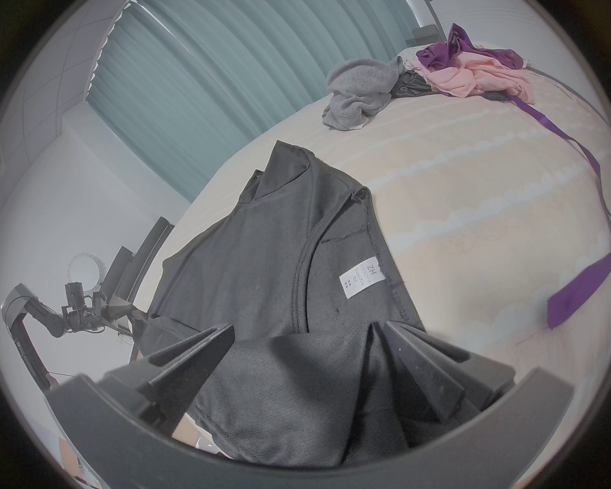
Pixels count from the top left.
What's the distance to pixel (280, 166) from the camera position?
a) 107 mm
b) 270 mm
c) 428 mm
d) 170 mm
b)
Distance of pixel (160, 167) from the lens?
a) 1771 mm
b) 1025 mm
a)
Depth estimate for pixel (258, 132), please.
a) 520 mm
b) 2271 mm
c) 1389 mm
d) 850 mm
c)
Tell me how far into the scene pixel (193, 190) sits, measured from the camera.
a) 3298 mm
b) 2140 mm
b)
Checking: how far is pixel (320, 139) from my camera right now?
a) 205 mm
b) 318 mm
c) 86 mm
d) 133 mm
b)
